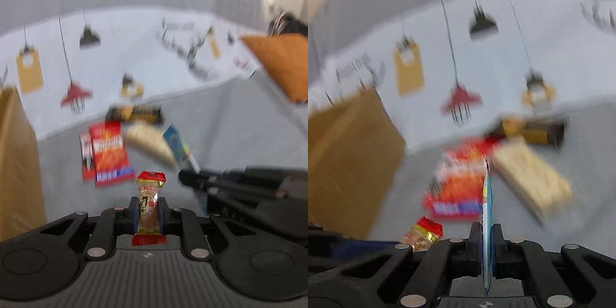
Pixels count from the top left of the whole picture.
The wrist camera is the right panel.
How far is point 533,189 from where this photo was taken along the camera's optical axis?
0.750ft

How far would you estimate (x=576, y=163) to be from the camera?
0.263 meters

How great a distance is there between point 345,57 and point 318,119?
0.677 ft

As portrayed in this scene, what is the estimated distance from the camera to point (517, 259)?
0.290 ft

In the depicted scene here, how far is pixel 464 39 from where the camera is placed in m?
0.449

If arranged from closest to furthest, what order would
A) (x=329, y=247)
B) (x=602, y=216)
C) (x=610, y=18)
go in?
(x=329, y=247) → (x=602, y=216) → (x=610, y=18)

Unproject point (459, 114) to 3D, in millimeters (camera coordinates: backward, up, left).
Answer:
(-429, 68, 5)

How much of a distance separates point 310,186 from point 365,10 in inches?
19.97

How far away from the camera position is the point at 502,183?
11.29 inches

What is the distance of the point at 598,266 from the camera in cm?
7.1

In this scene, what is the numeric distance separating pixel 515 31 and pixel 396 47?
255 mm

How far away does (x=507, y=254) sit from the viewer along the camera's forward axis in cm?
9.3

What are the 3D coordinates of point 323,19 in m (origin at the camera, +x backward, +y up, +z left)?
(-0.598, 0.417, 0.435)

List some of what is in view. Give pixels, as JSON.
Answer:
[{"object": "thin blue packet", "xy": [487, 213]}]

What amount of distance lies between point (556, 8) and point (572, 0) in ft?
0.139

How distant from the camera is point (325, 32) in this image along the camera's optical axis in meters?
0.591

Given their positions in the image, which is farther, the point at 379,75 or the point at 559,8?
the point at 379,75

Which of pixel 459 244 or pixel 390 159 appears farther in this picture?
pixel 390 159
